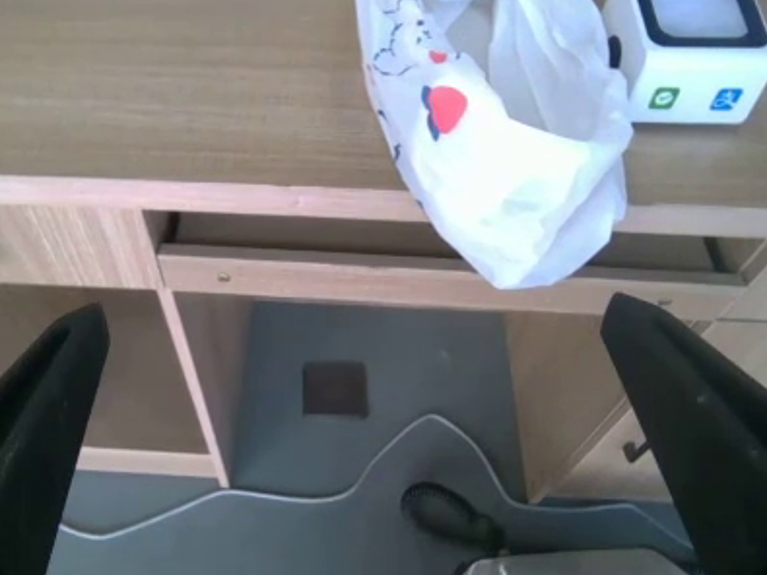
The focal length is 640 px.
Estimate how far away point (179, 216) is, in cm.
55.2
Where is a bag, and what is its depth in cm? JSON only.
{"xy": [507, 142], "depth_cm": 33.0}
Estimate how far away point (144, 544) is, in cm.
101.2
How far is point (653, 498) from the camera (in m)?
1.025
